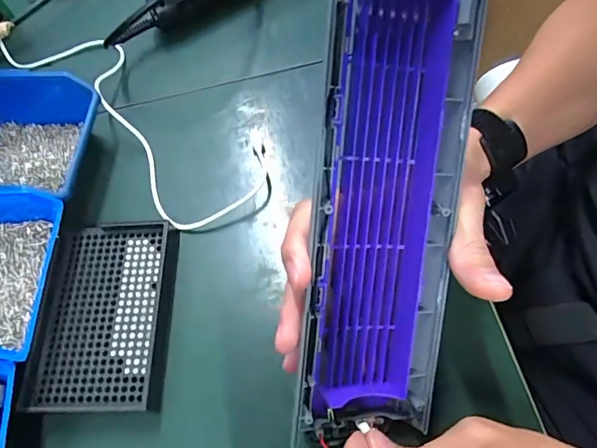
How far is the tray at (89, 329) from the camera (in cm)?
33.7
